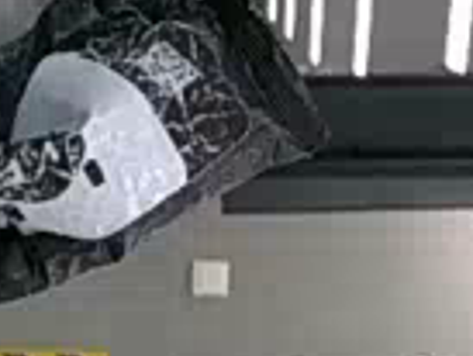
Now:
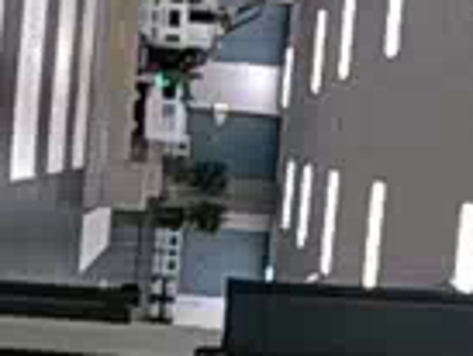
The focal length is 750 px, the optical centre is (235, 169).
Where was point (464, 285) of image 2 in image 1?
[458, 66]
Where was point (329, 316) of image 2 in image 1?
[327, 107]
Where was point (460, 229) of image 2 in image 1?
[452, 9]
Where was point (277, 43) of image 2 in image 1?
out of view
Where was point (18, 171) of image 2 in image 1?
out of view
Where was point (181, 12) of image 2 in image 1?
out of view
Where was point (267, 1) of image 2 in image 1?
out of view
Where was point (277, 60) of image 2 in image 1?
out of view
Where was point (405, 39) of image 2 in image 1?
out of view
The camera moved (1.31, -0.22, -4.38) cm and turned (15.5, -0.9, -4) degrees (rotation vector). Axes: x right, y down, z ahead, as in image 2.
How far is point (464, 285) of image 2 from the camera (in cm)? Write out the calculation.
In image 1: (458, 66)
Lens distortion: small
Without the rotation = (458, 66) rotated by (-15.5, 0.9, 4) degrees = (471, 286)
Parallax in x = 471 - 464 = 7 px, too small to triangulate
Estimated depth ~ 439.8 cm
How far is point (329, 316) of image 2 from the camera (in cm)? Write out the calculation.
In image 1: (327, 107)
Lens distortion: small
Without the rotation = (327, 107) rotated by (-15.5, 0.9, 4) degrees = (338, 319)
Parallax in x = 338 - 329 = 9 px, too small to triangulate
Estimated depth ~ 172.5 cm
